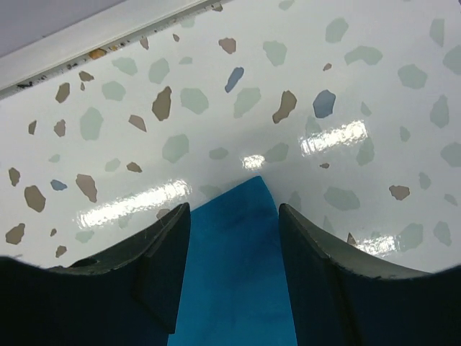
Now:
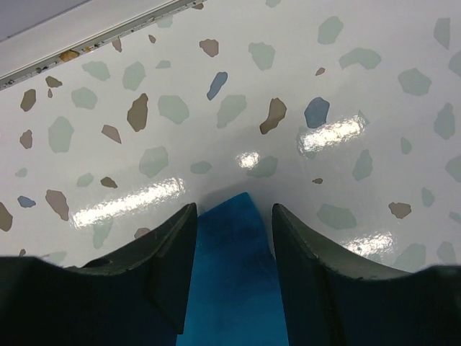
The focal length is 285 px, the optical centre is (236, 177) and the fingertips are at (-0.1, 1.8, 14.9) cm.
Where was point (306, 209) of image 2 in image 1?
[314, 191]
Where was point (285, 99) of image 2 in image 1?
[296, 92]
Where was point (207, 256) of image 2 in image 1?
[223, 235]
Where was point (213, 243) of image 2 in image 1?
[228, 222]
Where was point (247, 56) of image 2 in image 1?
[261, 53]
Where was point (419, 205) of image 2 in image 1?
[417, 187]
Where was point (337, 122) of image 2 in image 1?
[342, 112]
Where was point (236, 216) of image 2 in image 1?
[249, 197]
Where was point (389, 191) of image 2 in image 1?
[389, 175]
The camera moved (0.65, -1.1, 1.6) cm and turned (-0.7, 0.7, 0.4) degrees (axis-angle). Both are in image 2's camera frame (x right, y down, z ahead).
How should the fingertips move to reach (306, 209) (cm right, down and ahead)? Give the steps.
In image 1: (314, 191)
Lens distortion: small
Corrected for the turn = (314, 191) rotated by (0.7, -0.7, -0.4) degrees = (310, 187)
Shift in y = 187 - 209 = -22 px
Pixels from centre = 187 - 177 = 10 px
Depth = (focal length * move down - pixels from centre * move ahead) / shift = (285 * (-1.1) - 10 * 1.6) / (-22) = (-313.5 - 16) / (-22) = -329.5 / (-22) = 15.0 cm
Right of the camera = (x - centre x) * depth / focal length = (306 - 236) * 15.0 / 285 = 3.7 cm
Down from the camera = (y - centre y) * depth / focal length = (209 - 177) * 15.0 / 285 = 1.7 cm
Offset = (right, down, depth) - fingertips = (3.7, 1.7, 15.0) - (-0.1, 1.8, 14.9) = (3.8, -0.1, 0.1) cm
Would closing now pinch that exact spot? maybe
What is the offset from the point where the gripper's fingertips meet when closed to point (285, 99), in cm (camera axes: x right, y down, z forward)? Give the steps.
In image 1: (296, 92)
Lens distortion: small
Corrected for the turn = (296, 92) rotated by (0.7, -0.7, -0.4) degrees = (292, 88)
Shift in y = 88 - 99 = -11 px
Pixels from centre = 88 - 177 = -89 px
Depth = (focal length * move down - pixels from centre * move ahead) / shift = (285 * (-1.1) - (-89) * 1.6) / (-11) = (-313.5 - (-142.4)) / (-11) = -171.1 / (-11) = 15.6 cm
Right of the camera = (x - centre x) * depth / focal length = (285 - 236) * 15.6 / 285 = 2.7 cm
Down from the camera = (y - centre y) * depth / focal length = (99 - 177) * 15.6 / 285 = -4.3 cm
Offset = (right, down, depth) - fingertips = (2.7, -4.3, 15.6) - (-0.1, 1.8, 14.9) = (2.8, -6.1, 0.7) cm
Would closing now pinch that exact spot? no
